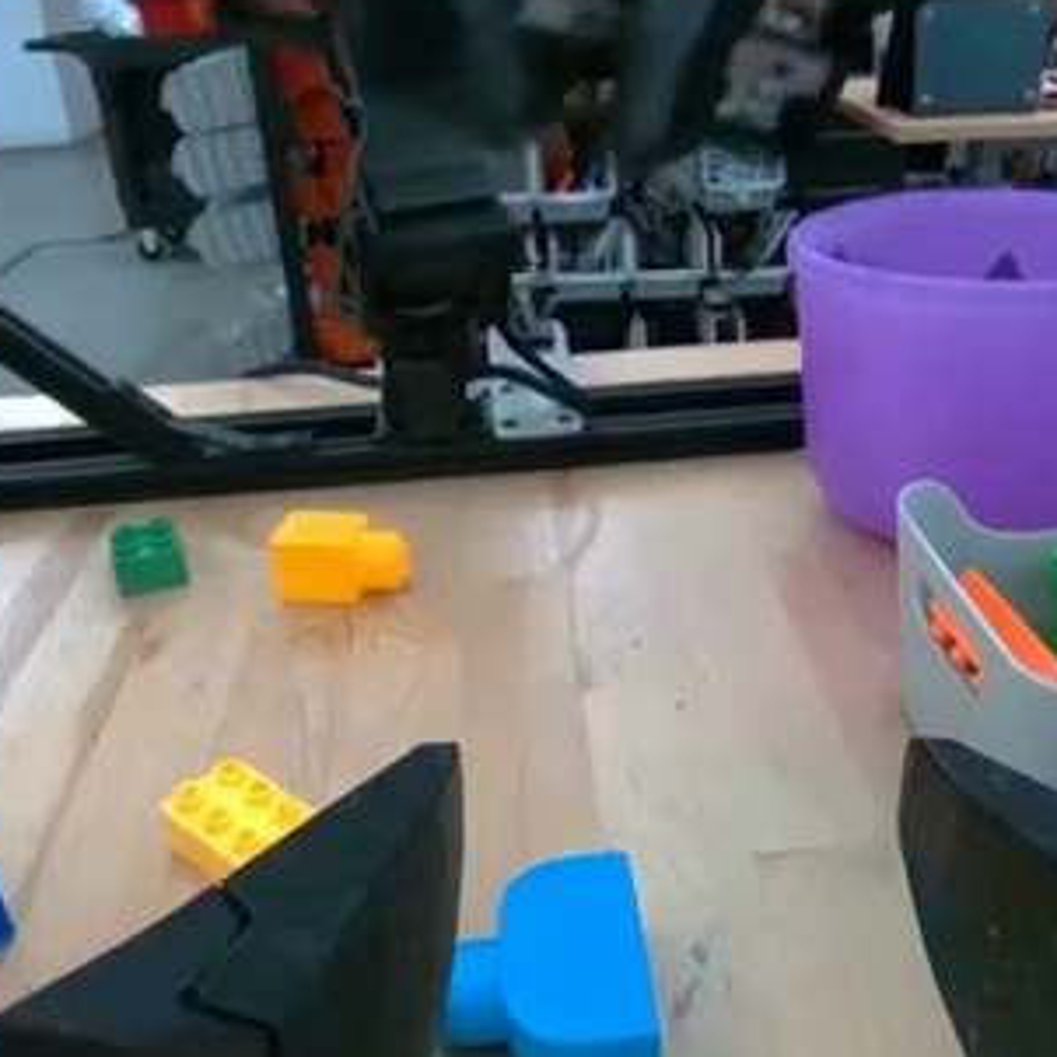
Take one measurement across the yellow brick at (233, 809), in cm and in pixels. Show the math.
Actual size ≈ 3.8 cm
Endpoints: (175, 851), (275, 780)
Size in the image = √((275 - 175)² + (851 - 780)²) = 123 px
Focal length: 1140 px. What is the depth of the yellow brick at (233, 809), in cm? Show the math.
Depth = focal length · actual size / size in the image = 1140 · 3.8 / 123 = 35.2 cm
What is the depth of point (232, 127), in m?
2.434
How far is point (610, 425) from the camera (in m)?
0.630
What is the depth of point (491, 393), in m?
0.634
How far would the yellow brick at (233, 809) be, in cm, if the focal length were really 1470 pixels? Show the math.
Depth = focal length · actual size / size in the image = 1470 · 3.8 / 123 = 45.4 cm
